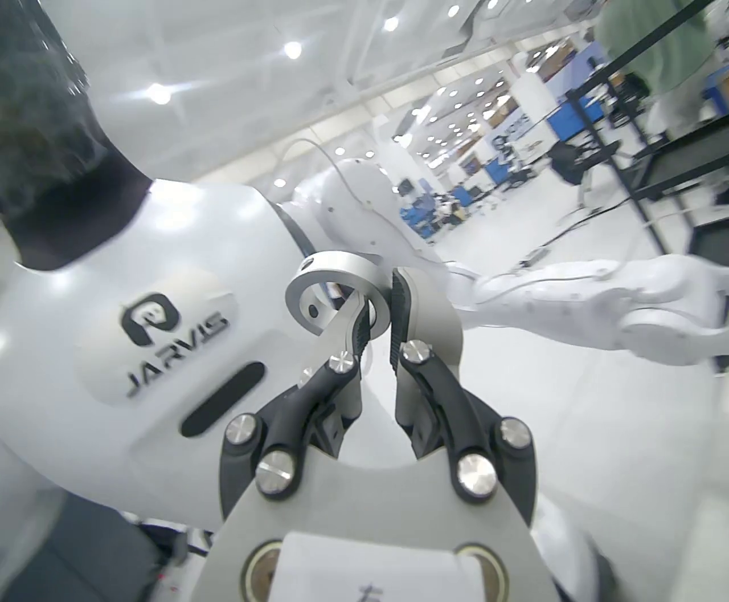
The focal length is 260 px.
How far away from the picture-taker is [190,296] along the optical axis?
0.676ft

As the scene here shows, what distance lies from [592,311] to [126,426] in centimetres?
42.7

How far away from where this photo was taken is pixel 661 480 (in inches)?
28.10

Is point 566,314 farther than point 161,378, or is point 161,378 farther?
point 566,314

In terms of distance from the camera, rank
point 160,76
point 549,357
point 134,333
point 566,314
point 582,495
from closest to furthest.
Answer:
point 134,333 → point 566,314 → point 582,495 → point 549,357 → point 160,76

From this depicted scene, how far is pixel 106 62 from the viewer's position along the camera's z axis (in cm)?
213.8

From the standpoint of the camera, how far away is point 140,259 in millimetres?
210

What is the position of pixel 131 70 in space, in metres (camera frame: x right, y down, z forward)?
(-2.313, -1.907, 2.289)

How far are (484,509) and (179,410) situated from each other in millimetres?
240

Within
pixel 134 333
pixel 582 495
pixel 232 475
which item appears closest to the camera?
pixel 232 475

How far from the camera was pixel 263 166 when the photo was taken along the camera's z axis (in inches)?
147.44

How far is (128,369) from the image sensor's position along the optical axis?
7.25 inches

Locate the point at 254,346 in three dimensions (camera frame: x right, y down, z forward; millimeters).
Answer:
(-117, 57, 223)

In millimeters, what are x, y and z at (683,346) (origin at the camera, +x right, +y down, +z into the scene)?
(266, 58, 226)

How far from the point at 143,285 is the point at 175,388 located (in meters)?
0.085

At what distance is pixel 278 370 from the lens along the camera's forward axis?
0.233 m

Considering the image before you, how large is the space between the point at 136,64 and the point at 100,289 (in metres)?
3.508

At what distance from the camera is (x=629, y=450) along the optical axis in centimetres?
81.8

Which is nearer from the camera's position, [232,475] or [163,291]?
[232,475]

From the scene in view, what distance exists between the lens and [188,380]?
0.658ft

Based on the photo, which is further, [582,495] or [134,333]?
[582,495]

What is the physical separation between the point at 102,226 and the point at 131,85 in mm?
3537

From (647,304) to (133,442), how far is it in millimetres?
447
